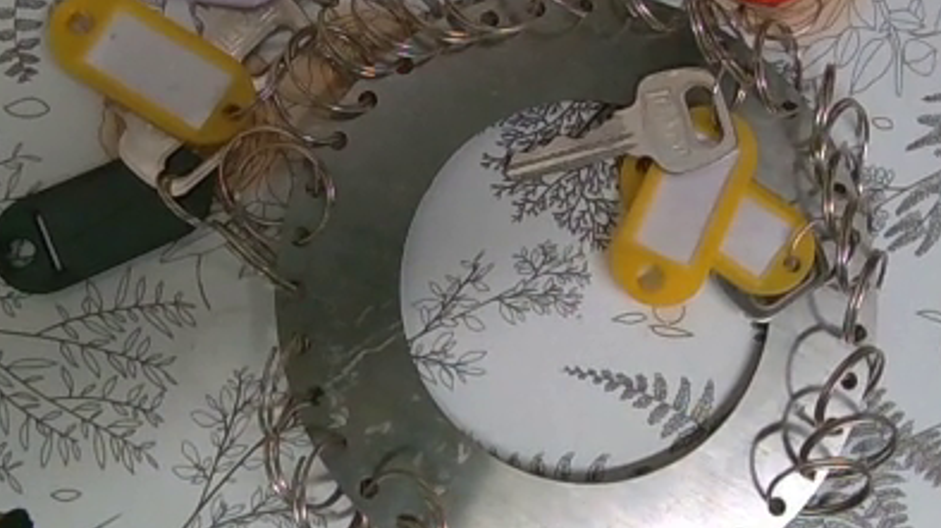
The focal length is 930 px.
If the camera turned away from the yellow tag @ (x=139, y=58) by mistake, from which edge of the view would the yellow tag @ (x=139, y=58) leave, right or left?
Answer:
Left.
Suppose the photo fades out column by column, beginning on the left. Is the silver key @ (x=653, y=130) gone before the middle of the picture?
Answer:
No.
